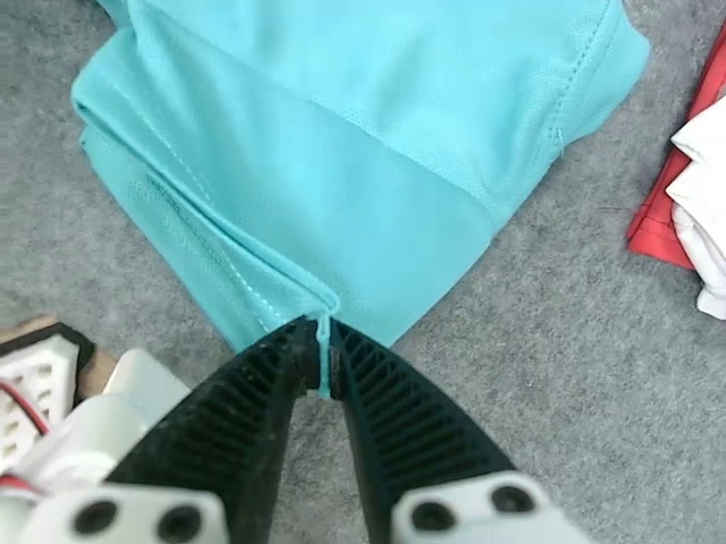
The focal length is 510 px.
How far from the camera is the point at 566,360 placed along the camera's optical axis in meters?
0.269

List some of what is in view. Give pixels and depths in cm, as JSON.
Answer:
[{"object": "turquoise shirt", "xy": [342, 170], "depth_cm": 20.1}]

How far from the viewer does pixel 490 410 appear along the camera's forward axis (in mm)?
261

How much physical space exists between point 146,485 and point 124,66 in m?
0.140

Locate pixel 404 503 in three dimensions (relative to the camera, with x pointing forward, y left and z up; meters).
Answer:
(0.076, -0.007, -0.035)

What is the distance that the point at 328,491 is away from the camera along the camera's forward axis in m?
0.245

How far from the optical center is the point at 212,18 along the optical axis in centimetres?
17.9

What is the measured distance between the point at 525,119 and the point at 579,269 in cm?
8.9

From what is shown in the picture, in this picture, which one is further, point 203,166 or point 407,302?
point 407,302

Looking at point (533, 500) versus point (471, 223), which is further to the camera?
point (471, 223)

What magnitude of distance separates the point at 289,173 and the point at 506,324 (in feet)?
0.428

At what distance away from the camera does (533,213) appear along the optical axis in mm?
243

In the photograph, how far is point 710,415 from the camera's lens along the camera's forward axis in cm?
31.1

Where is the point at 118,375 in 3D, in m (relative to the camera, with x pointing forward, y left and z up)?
(0.164, 0.076, -0.035)

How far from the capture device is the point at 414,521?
74mm

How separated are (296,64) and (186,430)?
143 millimetres

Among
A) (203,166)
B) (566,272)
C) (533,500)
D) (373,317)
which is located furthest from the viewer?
(566,272)

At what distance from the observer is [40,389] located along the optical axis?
0.182 meters
